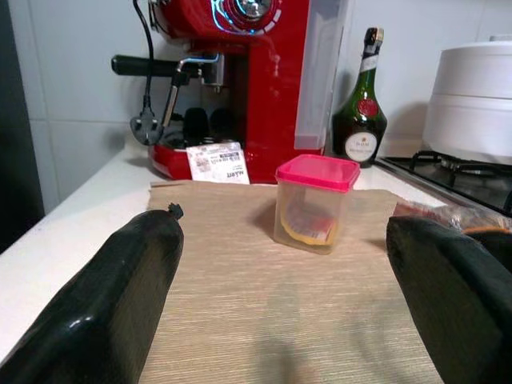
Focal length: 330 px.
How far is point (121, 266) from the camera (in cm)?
6.4
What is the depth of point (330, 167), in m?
0.294
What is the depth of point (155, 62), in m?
0.457
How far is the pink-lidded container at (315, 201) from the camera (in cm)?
26.9
